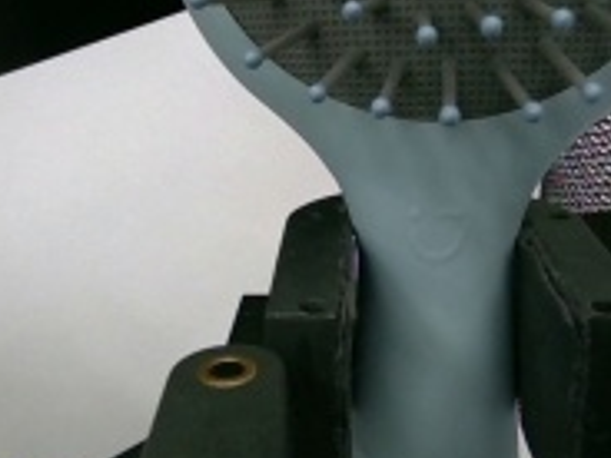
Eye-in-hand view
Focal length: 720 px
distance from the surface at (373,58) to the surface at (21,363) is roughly 23 cm
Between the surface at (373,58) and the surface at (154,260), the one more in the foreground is the surface at (373,58).
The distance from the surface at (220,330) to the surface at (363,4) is 20 cm.
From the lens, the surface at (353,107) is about 9 cm away.
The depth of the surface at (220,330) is 27 cm.
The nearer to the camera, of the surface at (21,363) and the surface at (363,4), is the surface at (363,4).
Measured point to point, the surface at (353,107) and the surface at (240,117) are 33 cm apart.
